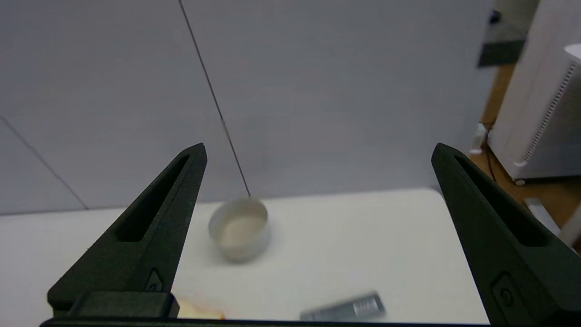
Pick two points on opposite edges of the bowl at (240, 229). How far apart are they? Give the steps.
Actual size ≈ 12.3 cm
Opposite edges: (234, 199), (245, 261)
Apparent size = √((245 - 234)² + (261 - 199)²) = 63 px
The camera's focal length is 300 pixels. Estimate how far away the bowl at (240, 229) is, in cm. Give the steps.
Distance = focal length × actual size / apparent size = 300 × 12.3 / 63 = 58.6 cm
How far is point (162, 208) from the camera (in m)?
0.09
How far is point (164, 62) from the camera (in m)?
0.44
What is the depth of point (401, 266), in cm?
49.2
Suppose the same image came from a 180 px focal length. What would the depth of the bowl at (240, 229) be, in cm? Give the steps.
Distance = focal length × actual size / apparent size = 180 × 12.3 / 63 = 35.1 cm
